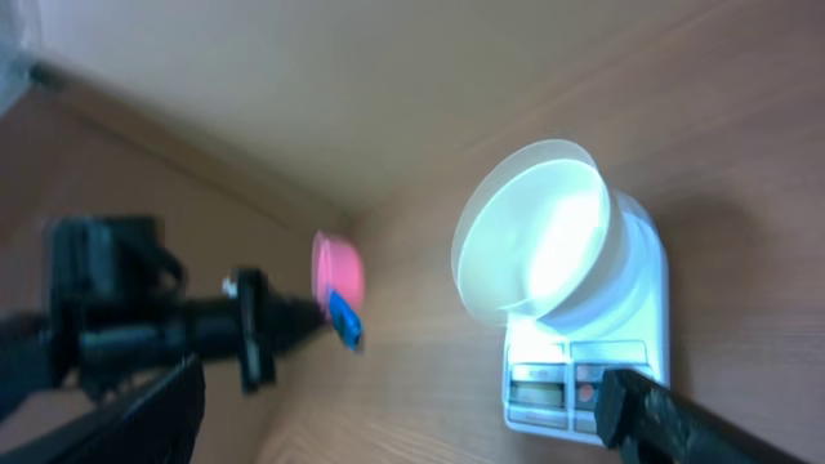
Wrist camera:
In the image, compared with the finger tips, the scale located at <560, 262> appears higher.
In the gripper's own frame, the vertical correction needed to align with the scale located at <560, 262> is 13 cm down.
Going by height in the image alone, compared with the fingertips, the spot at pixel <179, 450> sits lower.
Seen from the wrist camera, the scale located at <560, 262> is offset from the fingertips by 15 cm right.
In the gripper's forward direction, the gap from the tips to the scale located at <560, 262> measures 29 cm.
